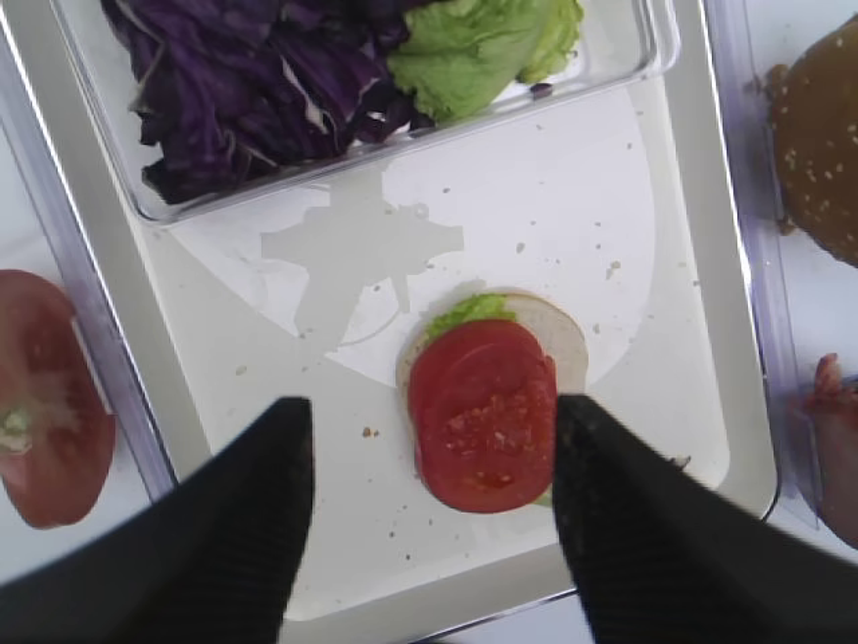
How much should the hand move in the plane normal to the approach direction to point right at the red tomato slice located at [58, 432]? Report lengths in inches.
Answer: 5.3in left / 2.6in down
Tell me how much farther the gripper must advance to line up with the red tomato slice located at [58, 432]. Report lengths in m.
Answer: 0.104m
